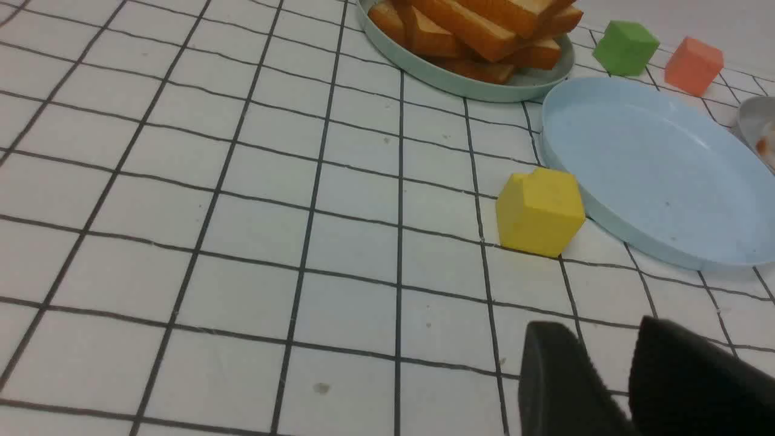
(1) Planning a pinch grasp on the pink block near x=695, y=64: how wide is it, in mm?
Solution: 42mm, roughly.
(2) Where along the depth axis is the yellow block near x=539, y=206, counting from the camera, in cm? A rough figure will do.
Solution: That's 29cm.
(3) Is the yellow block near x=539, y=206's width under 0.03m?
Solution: no
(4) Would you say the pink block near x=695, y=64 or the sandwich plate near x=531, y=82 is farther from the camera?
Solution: The pink block.
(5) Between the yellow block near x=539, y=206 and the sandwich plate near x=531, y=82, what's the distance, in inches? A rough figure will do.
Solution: Roughly 7in.
